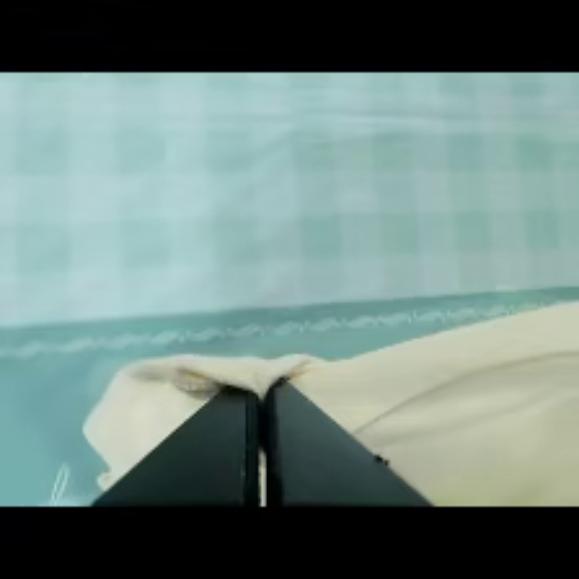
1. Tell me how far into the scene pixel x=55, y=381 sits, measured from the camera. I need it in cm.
roughly 47.5 centimetres
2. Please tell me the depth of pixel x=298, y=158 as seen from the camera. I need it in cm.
roughly 55.2 centimetres
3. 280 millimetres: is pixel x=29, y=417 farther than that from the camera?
yes
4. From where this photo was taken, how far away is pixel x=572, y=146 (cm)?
roughly 62.8 centimetres
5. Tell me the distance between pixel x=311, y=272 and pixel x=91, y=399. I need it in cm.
roughly 20.9 centimetres
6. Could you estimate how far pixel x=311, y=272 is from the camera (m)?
roughly 0.539 metres
